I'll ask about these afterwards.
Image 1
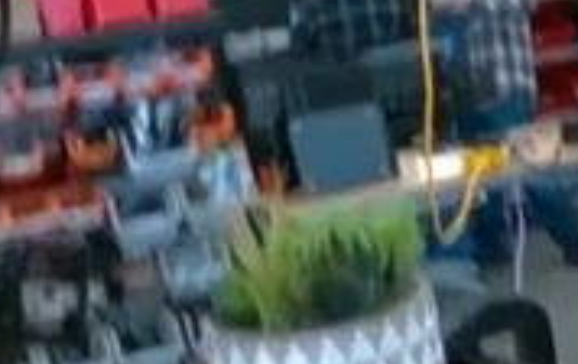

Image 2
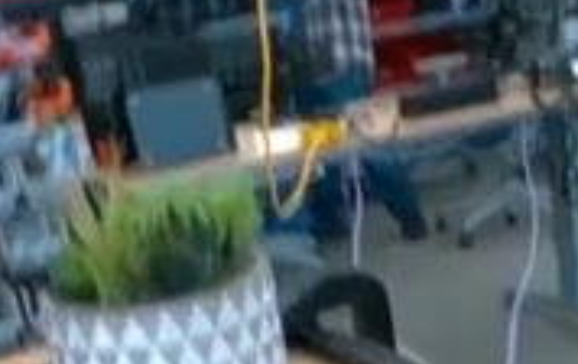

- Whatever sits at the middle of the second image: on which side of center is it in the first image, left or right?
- Right.
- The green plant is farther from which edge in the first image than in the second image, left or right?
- Left.
